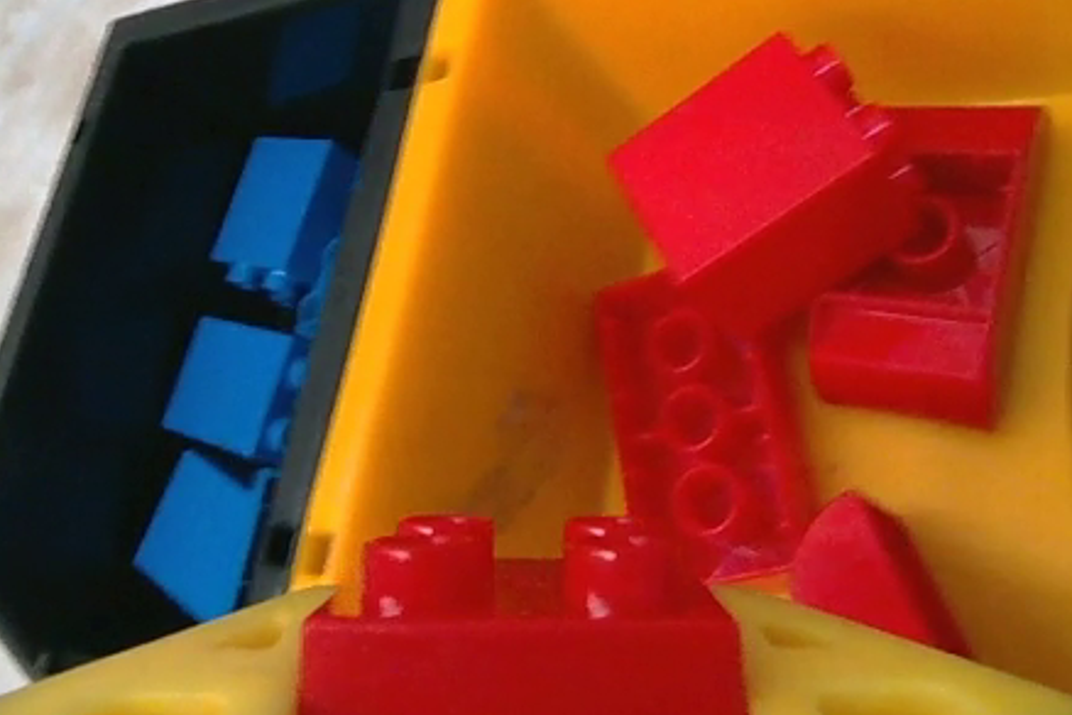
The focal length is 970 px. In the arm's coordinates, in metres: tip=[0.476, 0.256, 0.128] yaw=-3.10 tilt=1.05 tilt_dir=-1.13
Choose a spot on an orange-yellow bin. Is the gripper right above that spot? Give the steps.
Orange-yellow bin: pixel (466, 236)
Spot straight below the gripper: (523, 636)
Error right in the image ≈ -0.038 m
Error up in the image ≈ 0.075 m
Image right, in the arm's axes = (cos(yaw), sin(yaw)) = (cos(-3.10), sin(-3.10)) = (-0.999, -0.042)
Image up, in the arm's axes = (-sin(yaw), cos(yaw)) = (0.042, -0.999)
Move = error right × image right + error up × image up = -0.038 × (-0.999, -0.042) + 0.075 × (0.042, -0.999) = (0.041, -0.073) m
Goal = tip + move = (0.476, 0.256) + (0.041, -0.073) = (0.517, 0.183) m
Distance to move = √(0.041² + (-0.073)²) = 0.084 m
Lined up (within 0.02 m)? 0.084 ≥ 0.02, so no
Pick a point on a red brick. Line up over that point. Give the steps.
Red brick: pixel (517, 691)
Spot straight below the gripper: (523, 636)
Error right in the image ≈ 0.014 m
Error up in the image ≈ -0.007 m
Image right, in the arm's axes = (cos(yaw), sin(yaw)) = (cos(-3.10), sin(-3.10)) = (-0.999, -0.042)
Image up, in the arm's axes = (-sin(yaw), cos(yaw)) = (0.042, -0.999)
Move = error right × image right + error up × image up = 0.014 × (-0.999, -0.042) + (-0.007) × (0.042, -0.999) = (-0.014, 0.006) m
Goal = tip + move = (0.476, 0.256) + (-0.014, 0.006) = (0.462, 0.262) m
Distance to move = √((-0.014)² + 0.006²) = 0.015 m
Lined up to begin with (within 0.02 m)? 0.015 < 0.02, so yes
